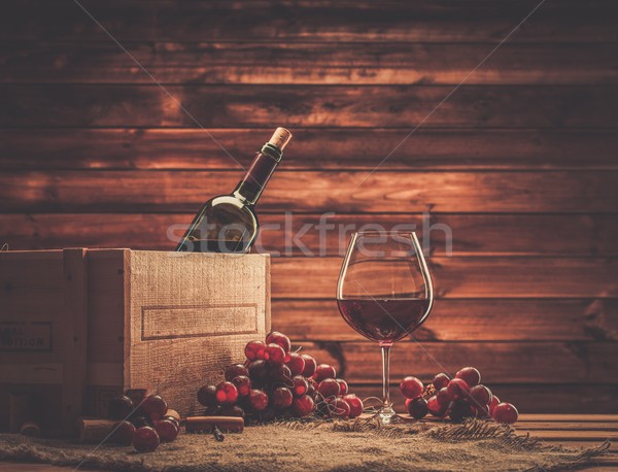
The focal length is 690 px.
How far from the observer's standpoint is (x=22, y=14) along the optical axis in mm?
2068

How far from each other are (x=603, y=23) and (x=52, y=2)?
167 centimetres

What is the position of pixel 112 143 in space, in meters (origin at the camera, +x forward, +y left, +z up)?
(2.06, 0.59, 0.28)

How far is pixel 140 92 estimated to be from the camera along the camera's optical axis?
2.07 metres

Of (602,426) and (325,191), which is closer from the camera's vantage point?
(602,426)

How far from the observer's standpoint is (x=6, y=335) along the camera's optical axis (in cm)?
105

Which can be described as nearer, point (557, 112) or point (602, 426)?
point (602, 426)

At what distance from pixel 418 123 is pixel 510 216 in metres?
0.39

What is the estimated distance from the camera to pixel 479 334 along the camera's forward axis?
2053 mm

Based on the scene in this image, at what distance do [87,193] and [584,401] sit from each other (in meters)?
1.61

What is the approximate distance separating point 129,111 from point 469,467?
1.64m

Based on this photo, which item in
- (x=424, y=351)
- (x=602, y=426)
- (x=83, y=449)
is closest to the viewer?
(x=83, y=449)

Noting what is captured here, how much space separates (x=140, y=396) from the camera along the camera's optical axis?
0.92m

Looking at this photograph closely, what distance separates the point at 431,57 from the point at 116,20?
95 centimetres

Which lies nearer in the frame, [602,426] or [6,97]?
[602,426]

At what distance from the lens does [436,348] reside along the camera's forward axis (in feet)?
6.70

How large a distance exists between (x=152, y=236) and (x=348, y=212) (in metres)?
0.59

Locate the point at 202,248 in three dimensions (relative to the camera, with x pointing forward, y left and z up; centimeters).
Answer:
(129, 20, -2)

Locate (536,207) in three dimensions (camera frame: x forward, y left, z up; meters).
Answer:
(2.06, -0.68, 0.09)

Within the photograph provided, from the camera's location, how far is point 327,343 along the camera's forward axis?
205 centimetres

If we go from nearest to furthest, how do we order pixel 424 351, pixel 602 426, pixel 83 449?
pixel 83 449 → pixel 602 426 → pixel 424 351

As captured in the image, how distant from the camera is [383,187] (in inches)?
81.2

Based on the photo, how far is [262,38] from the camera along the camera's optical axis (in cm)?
206
